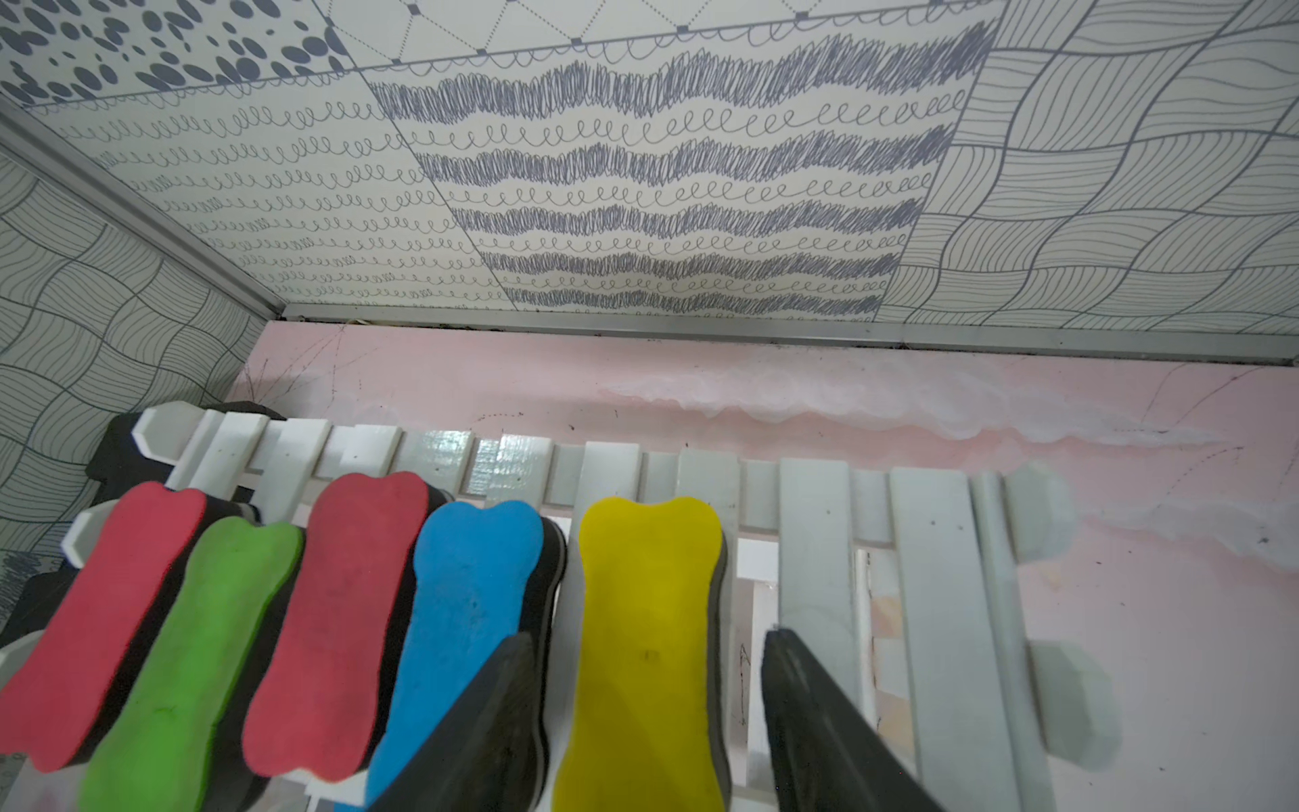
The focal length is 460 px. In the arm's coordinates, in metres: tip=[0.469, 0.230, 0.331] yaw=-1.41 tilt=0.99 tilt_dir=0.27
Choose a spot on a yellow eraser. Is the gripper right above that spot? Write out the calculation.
Yellow eraser: at (647, 562)
Where the gripper would land: (651, 658)
Offset right in the picture ≈ -0.001 m
Offset up in the picture ≈ 0.019 m
Picture right, in the arm's axes = (cos(yaw), sin(yaw)) = (cos(-1.41), sin(-1.41)) = (0.160, -0.987)
Picture up, in the arm's axes = (-sin(yaw), cos(yaw)) = (0.987, 0.160)
Move = offset right · picture right + offset up · picture up = -0.001 · (0.160, -0.987) + 0.019 · (0.987, 0.160) = (0.019, 0.004) m
Target = tip + move = (0.469, 0.230) + (0.019, 0.004) = (0.488, 0.234) m
Length of the move = √(0.019² + 0.004²) = 0.019 m
Lined up (within 0.02 m)? 0.019 < 0.02, so yes
